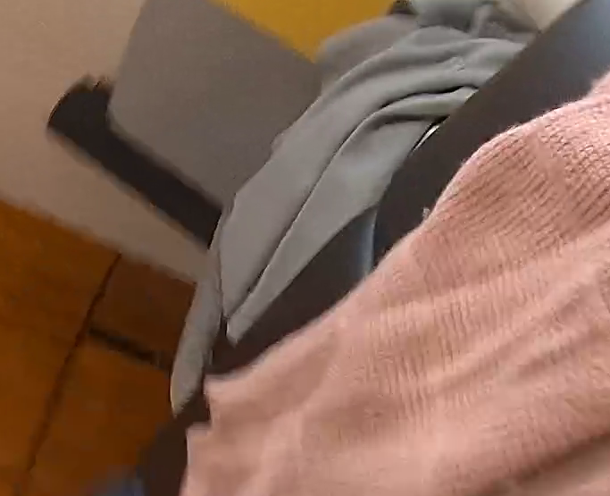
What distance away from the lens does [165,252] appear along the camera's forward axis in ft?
5.362

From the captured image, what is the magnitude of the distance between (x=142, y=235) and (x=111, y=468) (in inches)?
27.91

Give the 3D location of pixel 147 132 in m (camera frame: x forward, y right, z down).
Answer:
(1.115, -0.324, -0.256)

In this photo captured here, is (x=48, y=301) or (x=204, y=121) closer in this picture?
(x=204, y=121)

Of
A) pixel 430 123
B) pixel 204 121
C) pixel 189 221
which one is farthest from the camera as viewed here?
pixel 189 221

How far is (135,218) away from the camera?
1558mm

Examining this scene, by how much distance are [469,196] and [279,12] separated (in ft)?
2.526

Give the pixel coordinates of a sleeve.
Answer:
(594, 278)

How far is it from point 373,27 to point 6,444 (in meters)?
1.115

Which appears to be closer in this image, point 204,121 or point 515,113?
point 515,113

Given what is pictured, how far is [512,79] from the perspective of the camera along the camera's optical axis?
0.318 meters

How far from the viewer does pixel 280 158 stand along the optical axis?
830 mm

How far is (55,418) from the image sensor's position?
3.812 feet

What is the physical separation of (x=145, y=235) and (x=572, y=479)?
1.578 metres

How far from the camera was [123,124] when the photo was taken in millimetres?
1126

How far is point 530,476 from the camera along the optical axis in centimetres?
13.3

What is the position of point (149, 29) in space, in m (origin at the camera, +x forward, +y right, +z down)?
(0.963, -0.284, -0.432)

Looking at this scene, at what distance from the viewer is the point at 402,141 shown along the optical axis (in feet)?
2.156
